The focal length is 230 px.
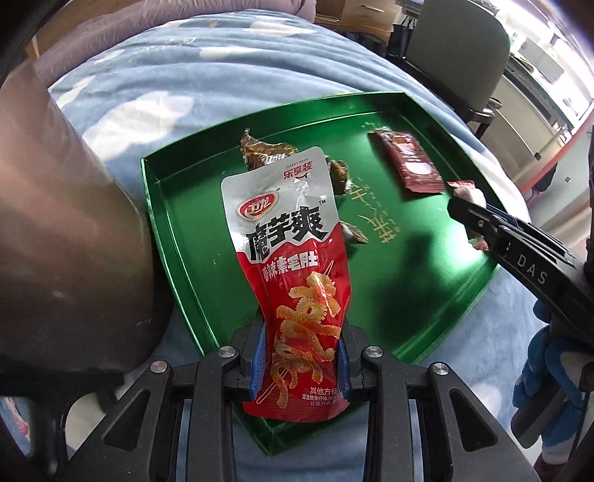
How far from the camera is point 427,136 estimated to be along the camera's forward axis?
0.22m

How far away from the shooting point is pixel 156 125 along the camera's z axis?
0.18 meters

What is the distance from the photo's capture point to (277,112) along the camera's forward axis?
172 mm

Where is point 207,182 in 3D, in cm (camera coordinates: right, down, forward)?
(-7.3, -5.5, 17.0)

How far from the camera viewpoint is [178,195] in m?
0.16

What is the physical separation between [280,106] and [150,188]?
0.409ft

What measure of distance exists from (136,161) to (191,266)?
0.400 ft

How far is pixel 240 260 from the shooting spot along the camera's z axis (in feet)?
0.37

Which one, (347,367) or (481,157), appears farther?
(481,157)

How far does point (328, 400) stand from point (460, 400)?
57mm

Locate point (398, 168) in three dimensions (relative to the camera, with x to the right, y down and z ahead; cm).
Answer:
(9.4, -7.7, 19.0)

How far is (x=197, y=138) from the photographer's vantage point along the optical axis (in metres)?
0.15

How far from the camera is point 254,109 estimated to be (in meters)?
0.20

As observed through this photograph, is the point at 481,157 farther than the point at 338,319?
Yes

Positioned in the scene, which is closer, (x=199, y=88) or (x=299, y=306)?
(x=299, y=306)

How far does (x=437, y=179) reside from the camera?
0.625 ft

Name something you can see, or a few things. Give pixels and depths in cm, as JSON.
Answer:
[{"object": "green tray", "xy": [476, 290], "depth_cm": 13.6}, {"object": "dark red packet", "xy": [408, 162], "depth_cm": 19.0}, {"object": "crumpled brown wrapper", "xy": [267, 152], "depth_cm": 13.8}]

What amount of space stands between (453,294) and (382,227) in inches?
3.36
